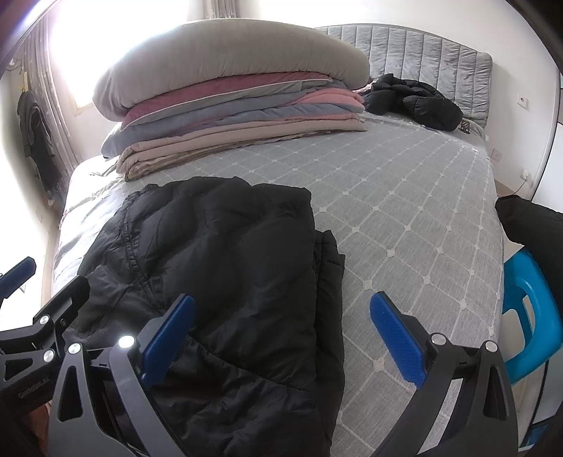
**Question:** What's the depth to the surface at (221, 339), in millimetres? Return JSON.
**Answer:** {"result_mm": 136}

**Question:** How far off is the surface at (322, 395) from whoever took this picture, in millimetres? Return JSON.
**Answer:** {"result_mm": 131}

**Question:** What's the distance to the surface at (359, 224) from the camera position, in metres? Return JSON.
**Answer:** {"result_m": 0.347}

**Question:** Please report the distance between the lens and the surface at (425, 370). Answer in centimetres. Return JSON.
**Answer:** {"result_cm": 5.6}

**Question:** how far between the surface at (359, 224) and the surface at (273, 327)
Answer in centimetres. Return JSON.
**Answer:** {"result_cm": 25.9}

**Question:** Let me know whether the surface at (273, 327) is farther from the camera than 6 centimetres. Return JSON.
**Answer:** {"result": true}

